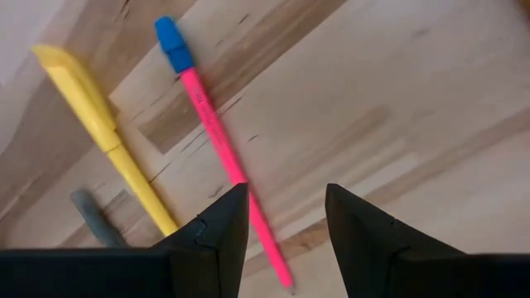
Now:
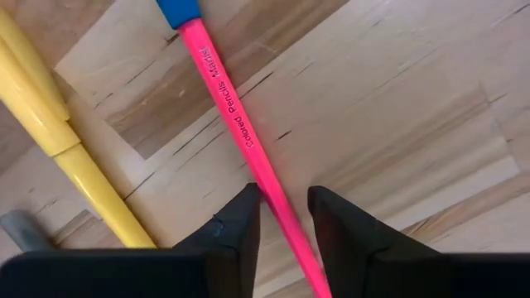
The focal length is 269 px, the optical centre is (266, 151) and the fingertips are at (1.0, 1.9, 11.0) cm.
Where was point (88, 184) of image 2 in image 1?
[126, 172]
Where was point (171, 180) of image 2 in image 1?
[180, 168]
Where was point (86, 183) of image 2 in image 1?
[125, 172]
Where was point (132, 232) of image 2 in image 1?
[155, 206]
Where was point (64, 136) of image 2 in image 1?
[112, 139]
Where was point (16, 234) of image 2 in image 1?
[80, 206]
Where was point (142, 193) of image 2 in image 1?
[162, 178]
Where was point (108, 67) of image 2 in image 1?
[140, 95]
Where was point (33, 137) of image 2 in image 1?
[93, 139]
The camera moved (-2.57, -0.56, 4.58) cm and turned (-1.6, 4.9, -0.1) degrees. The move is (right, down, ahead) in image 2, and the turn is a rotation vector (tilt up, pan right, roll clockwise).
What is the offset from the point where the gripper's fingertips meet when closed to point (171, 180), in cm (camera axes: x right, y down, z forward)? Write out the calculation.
Same point in image 1: (180, 168)
Lens distortion: small
Without the rotation = (180, 168) rotated by (1.6, -4.9, 0.1) degrees = (154, 161)
Parallax in y = 161 - 180 = -19 px
Pixels from centre = 161 - 151 = 10 px
Depth = (focal length * move down - pixels from centre * move ahead) / parallax = (269 * (-0.56) - 10 * 4.58) / (-19) = (-150.64 - 45.8) / (-19) = -196.44 / (-19) = 10.3 cm
Right of the camera = (x - centre x) * depth / focal length = (171 - 266) * 10.3 / 269 = -3.6 cm
Down from the camera = (y - centre y) * depth / focal length = (180 - 151) * 10.3 / 269 = 1.1 cm
From the fingertips = (right, down, depth) - fingertips = (-3.6, 1.1, 10.3) - (1.0, 1.9, 11.0) = (-4.6, -0.8, -0.7) cm
Is that point where the fingertips would close? maybe
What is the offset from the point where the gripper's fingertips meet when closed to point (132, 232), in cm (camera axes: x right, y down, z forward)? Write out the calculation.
Same point in image 1: (155, 206)
Lens distortion: small
Without the rotation = (155, 206) rotated by (1.6, -4.9, 0.1) degrees = (128, 200)
Parallax in y = 200 - 232 = -32 px
Pixels from centre = 200 - 151 = 49 px
Depth = (focal length * move down - pixels from centre * move ahead) / parallax = (269 * (-0.56) - 49 * 4.58) / (-32) = (-150.64 - 224.42) / (-32) = -375.06 / (-32) = 11.7 cm
Right of the camera = (x - centre x) * depth / focal length = (132 - 266) * 11.7 / 269 = -5.8 cm
Down from the camera = (y - centre y) * depth / focal length = (232 - 151) * 11.7 / 269 = 3.5 cm
From the fingertips = (right, down, depth) - fingertips = (-5.8, 3.5, 11.7) - (1.0, 1.9, 11.0) = (-6.8, 1.6, 0.7) cm
Is that point where the fingertips would close? no
